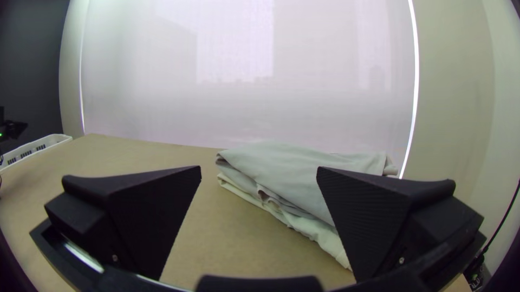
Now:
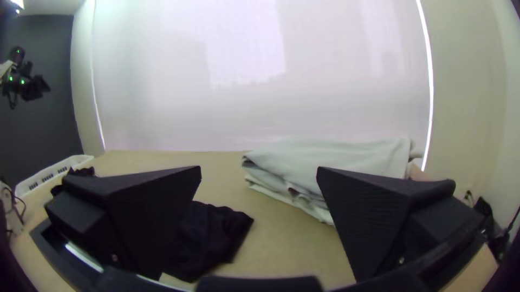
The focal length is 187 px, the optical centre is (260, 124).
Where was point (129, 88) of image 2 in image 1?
[116, 72]
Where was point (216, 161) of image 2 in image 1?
[191, 156]
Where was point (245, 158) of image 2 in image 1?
[218, 156]
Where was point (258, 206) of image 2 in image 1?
[228, 206]
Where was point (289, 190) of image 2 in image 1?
[259, 192]
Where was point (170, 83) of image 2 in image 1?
[156, 72]
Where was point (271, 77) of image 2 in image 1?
[256, 77]
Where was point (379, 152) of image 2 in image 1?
[353, 164]
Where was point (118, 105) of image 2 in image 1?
[102, 88]
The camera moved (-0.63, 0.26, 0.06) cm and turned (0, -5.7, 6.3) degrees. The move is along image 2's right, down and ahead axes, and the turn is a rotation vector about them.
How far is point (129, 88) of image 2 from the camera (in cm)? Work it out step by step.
Same point in image 1: (116, 72)
Lens distortion: too large to triangulate
Estimated depth ≈ 79.4 cm
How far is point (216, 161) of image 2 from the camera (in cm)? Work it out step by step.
Same point in image 1: (191, 156)
Lens distortion: small
With the camera's turn undone = (191, 156) rotated by (0, 5.7, -6.3) degrees = (215, 161)
Parallax in x = 215 − 216 = -1 px, too small to triangulate
Estimated depth ≈ 52.6 cm
